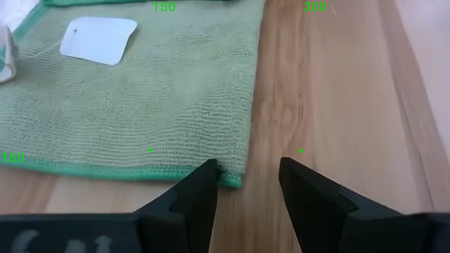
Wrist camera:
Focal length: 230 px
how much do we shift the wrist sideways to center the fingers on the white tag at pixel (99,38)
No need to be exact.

Centering the tool tip on the white tag at pixel (99,38) calls for a sideways translation of 97 millimetres to the left.

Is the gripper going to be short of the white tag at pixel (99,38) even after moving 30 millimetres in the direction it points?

Yes.

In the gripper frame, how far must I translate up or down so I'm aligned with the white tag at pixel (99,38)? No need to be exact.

Viewed through the wrist-mounted camera, the white tag at pixel (99,38) is displaced vertically from the gripper's boresight by 61 millimetres up.

